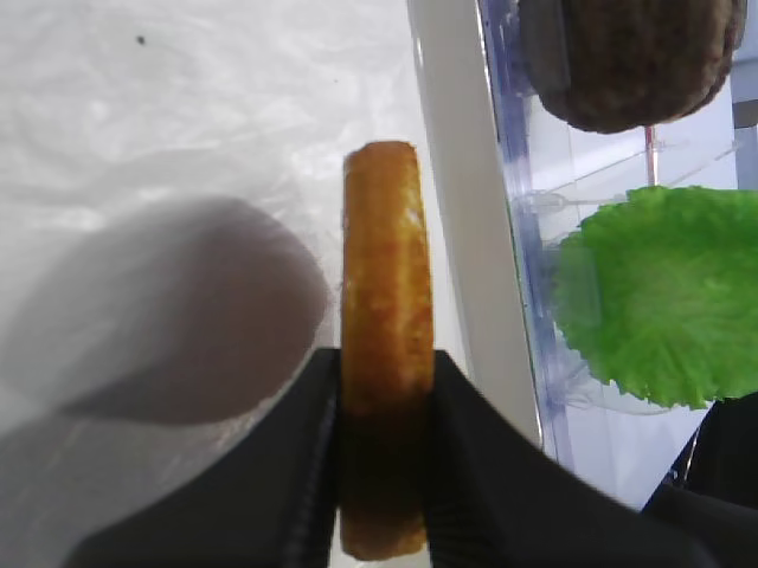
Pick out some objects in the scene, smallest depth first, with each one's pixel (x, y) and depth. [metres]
dark brown object: [605, 66]; 0.245 m
green leafy object: [656, 290]; 0.278 m
clear plastic container: [557, 174]; 0.308 m

